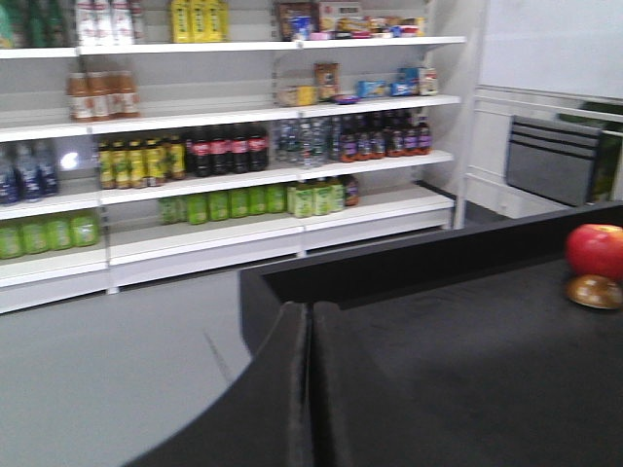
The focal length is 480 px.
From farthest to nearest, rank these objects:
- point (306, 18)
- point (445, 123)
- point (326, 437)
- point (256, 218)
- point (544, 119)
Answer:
point (445, 123) > point (256, 218) > point (306, 18) > point (544, 119) > point (326, 437)

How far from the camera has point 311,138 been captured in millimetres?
2300

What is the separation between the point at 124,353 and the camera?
5.807 feet

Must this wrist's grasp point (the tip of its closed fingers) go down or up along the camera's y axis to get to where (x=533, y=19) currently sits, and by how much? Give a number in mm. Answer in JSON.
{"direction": "up", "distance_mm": 777}

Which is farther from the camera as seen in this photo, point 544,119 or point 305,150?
point 305,150

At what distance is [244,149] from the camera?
7.245 feet

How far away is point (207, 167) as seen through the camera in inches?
85.68

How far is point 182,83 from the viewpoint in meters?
2.309

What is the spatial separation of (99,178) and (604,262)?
1.861 m

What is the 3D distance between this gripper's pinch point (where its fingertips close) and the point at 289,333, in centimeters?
4.2

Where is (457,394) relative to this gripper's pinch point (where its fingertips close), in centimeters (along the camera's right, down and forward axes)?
(15.6, 15.4, 38.7)

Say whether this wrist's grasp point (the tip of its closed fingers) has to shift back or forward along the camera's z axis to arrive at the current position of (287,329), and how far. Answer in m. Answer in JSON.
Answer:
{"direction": "back", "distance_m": 0.041}

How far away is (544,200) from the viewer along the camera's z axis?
1.911m

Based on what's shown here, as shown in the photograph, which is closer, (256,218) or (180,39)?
(180,39)

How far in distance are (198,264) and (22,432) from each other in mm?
988

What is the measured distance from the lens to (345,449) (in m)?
0.062

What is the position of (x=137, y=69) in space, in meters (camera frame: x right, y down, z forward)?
(-0.769, -0.679, 2.211)

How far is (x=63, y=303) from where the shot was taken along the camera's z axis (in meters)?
2.047

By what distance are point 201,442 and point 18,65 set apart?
2.422 meters

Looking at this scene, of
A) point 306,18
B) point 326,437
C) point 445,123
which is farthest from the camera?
point 445,123

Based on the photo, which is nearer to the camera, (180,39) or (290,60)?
(180,39)

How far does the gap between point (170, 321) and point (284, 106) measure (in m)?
1.085

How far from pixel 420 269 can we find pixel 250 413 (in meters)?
0.622

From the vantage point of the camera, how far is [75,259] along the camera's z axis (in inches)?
81.46

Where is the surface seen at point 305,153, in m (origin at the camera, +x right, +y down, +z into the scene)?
(-0.010, -0.316, 2.325)

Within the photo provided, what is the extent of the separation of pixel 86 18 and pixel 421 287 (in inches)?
71.27

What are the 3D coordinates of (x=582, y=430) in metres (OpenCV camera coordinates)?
(0.258, 0.199, 0.454)
